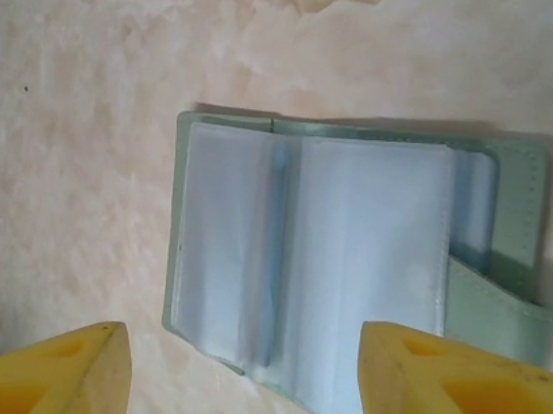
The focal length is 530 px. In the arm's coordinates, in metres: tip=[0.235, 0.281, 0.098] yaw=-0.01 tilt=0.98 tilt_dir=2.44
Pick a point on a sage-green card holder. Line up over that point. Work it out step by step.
Sage-green card holder: at (461, 282)
Where the gripper would land: (457, 296)
Offset right in the picture ≈ 0.001 m
Offset up in the picture ≈ 0.004 m
Picture right, in the arm's axes = (cos(yaw), sin(yaw)) = (cos(-0.01), sin(-0.01)) = (1.000, -0.010)
Picture up, in the arm's axes = (-sin(yaw), cos(yaw)) = (0.010, 1.000)
Move = offset right × picture right + offset up × picture up = 0.001 × (1.000, -0.010) + 0.004 × (0.010, 1.000) = (0.001, 0.004) m
Target = tip + move = (0.235, 0.281) + (0.001, 0.004) = (0.236, 0.285) m
Distance to move = √(0.001² + 0.004²) = 0.004 m
Lined up to begin with (within 0.02 m)? 0.004 < 0.02, so yes
